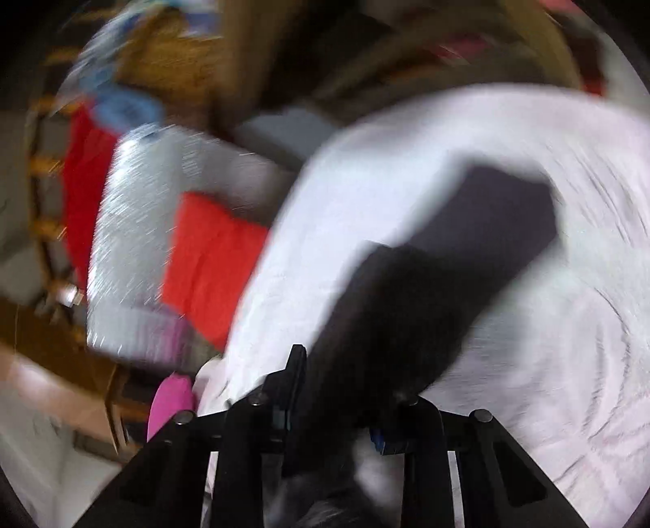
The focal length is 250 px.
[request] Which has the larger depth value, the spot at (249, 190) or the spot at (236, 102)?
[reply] The spot at (249, 190), by depth.
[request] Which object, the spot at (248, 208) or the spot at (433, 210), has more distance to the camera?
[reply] The spot at (248, 208), it's more distant.
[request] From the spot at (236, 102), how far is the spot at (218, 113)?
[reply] Somewhere around 48 millimeters.
